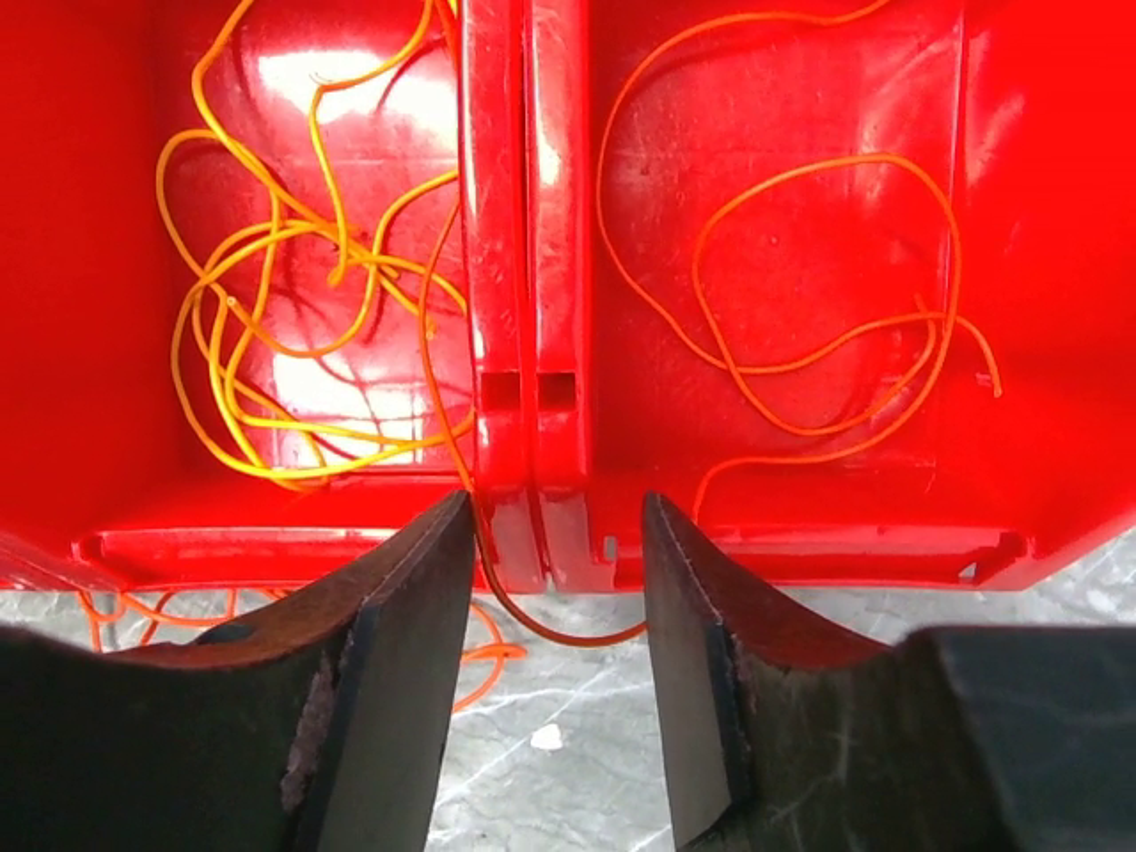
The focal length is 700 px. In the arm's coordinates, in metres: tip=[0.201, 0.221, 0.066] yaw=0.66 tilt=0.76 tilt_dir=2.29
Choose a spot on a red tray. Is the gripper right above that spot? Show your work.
Red tray: at (1007, 96)
Going straight down, the gripper lands at: (556, 508)
Offset right in the picture ≈ 0.109 m
Offset up in the picture ≈ 0.096 m
Picture right, in the arm's axes = (cos(yaw), sin(yaw)) = (cos(0.66), sin(0.66)) = (0.790, 0.613)
Picture up, in the arm's axes = (-sin(yaw), cos(yaw)) = (-0.613, 0.790)
Move = offset right × picture right + offset up × picture up = 0.109 × (0.790, 0.613) + 0.096 × (-0.613, 0.790) = (0.027, 0.143) m
Goal = tip + move = (0.201, 0.221) + (0.027, 0.143) = (0.228, 0.364) m
Distance to move = √(0.027² + 0.143²) = 0.146 m
Lined up (within 0.02 m)? 0.146 ≥ 0.02, so no
